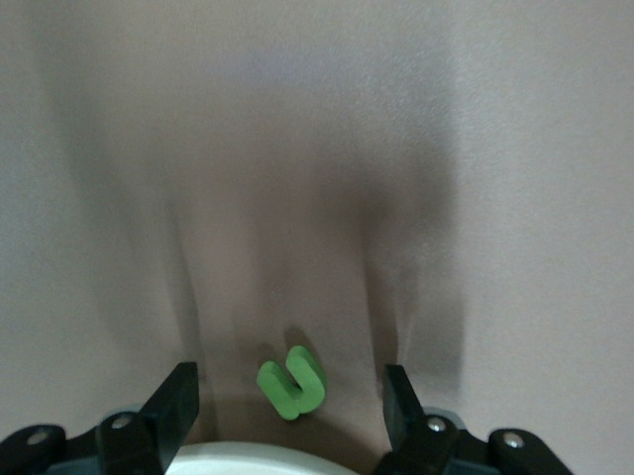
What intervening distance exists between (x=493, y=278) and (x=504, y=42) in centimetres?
8.3

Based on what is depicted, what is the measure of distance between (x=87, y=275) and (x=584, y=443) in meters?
0.217

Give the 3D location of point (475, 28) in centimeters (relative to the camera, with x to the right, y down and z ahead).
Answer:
(5.2, -7.0, 12.7)

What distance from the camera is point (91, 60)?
14.1 centimetres

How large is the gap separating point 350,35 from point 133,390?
17.1 centimetres

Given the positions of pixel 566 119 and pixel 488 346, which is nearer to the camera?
pixel 566 119

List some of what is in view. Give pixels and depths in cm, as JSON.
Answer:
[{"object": "beige plate", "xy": [263, 460], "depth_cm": 13.9}]

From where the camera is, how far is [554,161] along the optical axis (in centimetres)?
13.3

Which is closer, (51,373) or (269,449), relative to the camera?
(269,449)

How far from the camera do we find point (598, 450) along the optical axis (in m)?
0.155

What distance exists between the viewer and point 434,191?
5.49 inches

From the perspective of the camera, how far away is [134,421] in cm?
11.1

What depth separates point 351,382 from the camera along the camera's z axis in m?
0.159

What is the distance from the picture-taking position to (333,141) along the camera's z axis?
139mm

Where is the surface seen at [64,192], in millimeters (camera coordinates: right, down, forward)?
(-103, -19, 153)

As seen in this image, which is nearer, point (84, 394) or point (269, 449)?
point (269, 449)

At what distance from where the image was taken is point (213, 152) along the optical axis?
0.473 ft

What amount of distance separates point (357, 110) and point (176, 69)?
6.7cm
